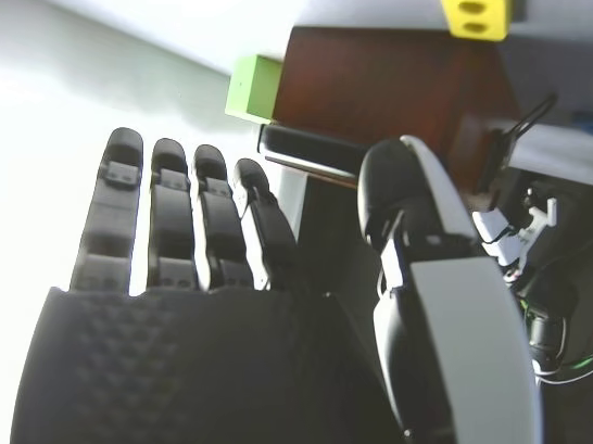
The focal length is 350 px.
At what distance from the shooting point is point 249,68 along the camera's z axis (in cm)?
35.3

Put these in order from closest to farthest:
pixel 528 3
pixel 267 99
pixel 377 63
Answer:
pixel 528 3 → pixel 377 63 → pixel 267 99

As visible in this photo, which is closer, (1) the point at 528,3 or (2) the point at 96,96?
(1) the point at 528,3

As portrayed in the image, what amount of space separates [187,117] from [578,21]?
0.431 metres

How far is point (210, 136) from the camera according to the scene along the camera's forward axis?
504mm

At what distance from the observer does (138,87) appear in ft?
1.414

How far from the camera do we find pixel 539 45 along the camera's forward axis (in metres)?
0.181

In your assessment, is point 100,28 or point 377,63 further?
point 100,28

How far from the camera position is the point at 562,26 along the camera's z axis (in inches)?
6.24

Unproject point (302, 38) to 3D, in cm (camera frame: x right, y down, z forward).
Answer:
(0.4, -12.1, 23.6)

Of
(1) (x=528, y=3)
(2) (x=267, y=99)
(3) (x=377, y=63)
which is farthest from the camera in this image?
(2) (x=267, y=99)

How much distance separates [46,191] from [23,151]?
51 mm

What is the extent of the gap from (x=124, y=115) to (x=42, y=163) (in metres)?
0.111

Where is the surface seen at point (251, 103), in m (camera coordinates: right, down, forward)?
(-0.044, -0.115, 0.345)

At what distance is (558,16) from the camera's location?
5.99 inches

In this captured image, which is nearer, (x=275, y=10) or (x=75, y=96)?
(x=275, y=10)

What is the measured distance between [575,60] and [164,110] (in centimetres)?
42.7

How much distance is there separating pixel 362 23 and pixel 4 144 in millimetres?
393

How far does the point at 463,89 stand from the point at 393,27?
58mm

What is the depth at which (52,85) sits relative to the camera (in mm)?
378

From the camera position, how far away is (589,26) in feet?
0.498

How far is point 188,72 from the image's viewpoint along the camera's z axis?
0.463m

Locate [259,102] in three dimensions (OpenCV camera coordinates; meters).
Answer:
(-0.037, -0.117, 0.348)
